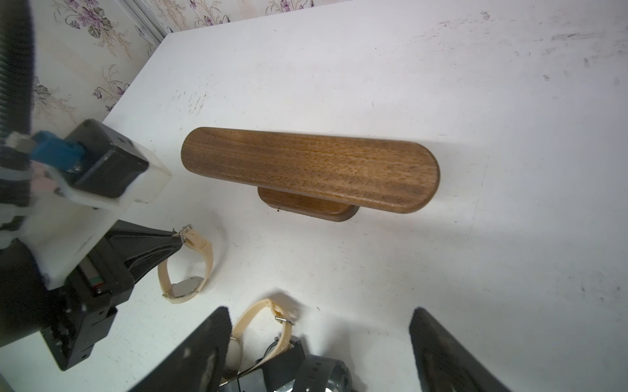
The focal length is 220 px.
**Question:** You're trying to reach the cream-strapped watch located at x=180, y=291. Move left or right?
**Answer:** It's left for the cream-strapped watch located at x=180, y=291.

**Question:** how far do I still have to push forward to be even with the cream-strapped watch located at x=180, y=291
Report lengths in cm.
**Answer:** Something like 11.3 centimetres.

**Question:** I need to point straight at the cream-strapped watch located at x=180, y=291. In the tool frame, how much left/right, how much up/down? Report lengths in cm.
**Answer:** Shift 15.5 centimetres to the left and 11.5 centimetres down.

